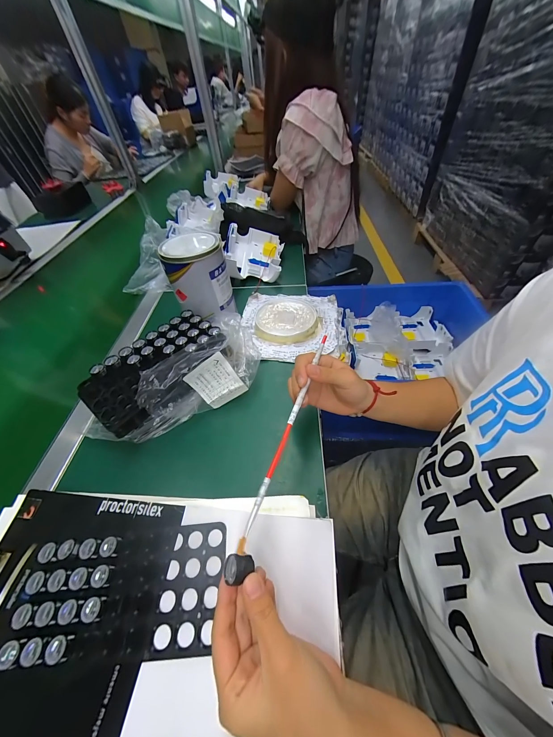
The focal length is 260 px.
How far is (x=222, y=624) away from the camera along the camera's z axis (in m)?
0.192

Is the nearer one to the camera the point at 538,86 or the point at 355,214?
the point at 355,214

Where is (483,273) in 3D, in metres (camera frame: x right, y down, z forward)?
(1.129, -0.521, 1.404)

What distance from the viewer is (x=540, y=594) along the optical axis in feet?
0.589

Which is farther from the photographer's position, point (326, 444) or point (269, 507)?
point (326, 444)

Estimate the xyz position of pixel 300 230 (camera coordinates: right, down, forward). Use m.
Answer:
(0.071, -0.410, 0.762)

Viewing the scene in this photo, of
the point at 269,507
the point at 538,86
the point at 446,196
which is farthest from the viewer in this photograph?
the point at 446,196

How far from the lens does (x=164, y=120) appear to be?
1.890 meters

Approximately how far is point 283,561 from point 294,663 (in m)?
0.088

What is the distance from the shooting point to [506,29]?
4.092ft

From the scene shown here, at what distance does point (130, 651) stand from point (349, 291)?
88.9 cm

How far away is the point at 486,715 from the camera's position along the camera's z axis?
26.6 cm

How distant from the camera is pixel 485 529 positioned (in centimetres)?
23.1

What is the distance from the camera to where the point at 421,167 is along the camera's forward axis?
2068mm

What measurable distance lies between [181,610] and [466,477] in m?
0.306

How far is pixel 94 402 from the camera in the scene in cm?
33.5

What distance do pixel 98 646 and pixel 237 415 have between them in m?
0.256

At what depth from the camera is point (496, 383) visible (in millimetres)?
258

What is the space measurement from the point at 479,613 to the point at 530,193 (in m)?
1.704

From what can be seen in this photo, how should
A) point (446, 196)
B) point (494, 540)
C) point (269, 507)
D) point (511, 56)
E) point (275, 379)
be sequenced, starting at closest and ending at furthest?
point (494, 540) → point (269, 507) → point (275, 379) → point (511, 56) → point (446, 196)

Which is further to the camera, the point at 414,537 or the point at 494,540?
the point at 414,537

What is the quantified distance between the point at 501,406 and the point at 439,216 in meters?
2.131

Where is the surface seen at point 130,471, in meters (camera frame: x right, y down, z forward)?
(-0.194, 0.137, 0.341)
